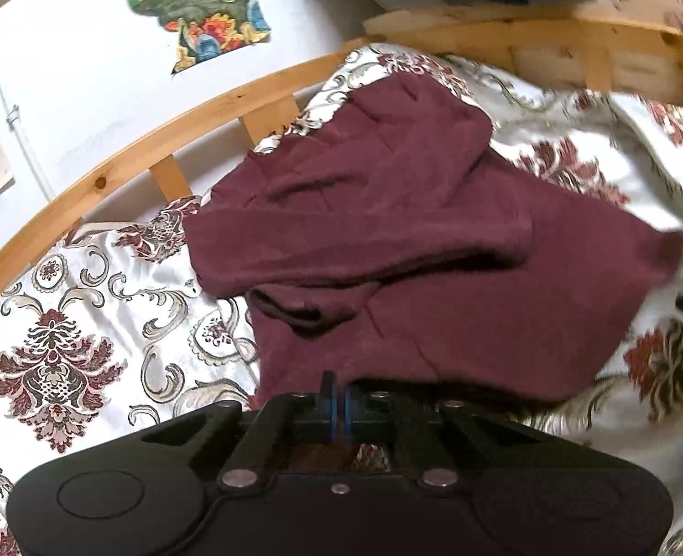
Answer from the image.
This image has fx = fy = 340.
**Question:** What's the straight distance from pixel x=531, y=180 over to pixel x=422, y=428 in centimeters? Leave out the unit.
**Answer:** 34.7

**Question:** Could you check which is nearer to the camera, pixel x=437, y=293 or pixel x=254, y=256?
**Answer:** pixel x=437, y=293

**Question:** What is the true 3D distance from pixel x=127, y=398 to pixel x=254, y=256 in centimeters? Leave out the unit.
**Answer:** 18.9

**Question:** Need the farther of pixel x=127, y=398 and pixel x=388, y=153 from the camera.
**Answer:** pixel x=388, y=153

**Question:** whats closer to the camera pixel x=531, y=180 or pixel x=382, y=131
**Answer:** pixel x=531, y=180

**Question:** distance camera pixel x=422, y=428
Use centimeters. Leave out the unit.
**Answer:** 8.0

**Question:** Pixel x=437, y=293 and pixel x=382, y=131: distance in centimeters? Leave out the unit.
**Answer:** 30.2

